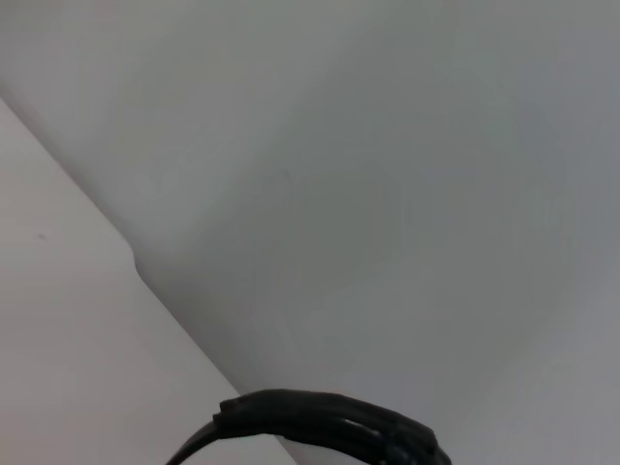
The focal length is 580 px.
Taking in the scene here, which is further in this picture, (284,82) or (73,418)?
(284,82)

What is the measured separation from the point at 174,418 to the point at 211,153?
0.260 m

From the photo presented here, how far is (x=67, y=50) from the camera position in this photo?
0.678 m

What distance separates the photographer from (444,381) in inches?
17.13

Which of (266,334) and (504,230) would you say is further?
(266,334)

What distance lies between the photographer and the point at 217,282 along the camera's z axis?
540 mm

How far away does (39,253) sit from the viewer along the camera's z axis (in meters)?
0.470

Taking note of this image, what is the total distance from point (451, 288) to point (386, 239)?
65 mm

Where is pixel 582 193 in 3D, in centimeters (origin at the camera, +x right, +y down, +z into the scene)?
(18.2, -2.8, 40.5)

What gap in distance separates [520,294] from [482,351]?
0.159 ft

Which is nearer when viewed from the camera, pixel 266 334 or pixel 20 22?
pixel 266 334

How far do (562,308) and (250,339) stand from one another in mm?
256

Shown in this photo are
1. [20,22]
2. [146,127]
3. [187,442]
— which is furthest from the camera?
[20,22]

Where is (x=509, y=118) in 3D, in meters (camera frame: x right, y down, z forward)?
(0.142, -0.085, 0.435)

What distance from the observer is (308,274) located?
1.634 ft

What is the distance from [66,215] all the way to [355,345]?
29.5 cm

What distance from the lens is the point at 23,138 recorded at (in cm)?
63.9

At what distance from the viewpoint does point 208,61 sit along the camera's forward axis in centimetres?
57.8

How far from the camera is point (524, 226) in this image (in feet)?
1.380

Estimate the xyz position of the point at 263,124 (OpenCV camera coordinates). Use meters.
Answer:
(-0.048, -0.101, 0.539)

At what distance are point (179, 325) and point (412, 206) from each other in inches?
8.79

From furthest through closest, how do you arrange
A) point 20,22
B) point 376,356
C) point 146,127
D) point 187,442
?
point 20,22 → point 146,127 → point 376,356 → point 187,442

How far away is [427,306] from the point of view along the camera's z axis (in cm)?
44.7
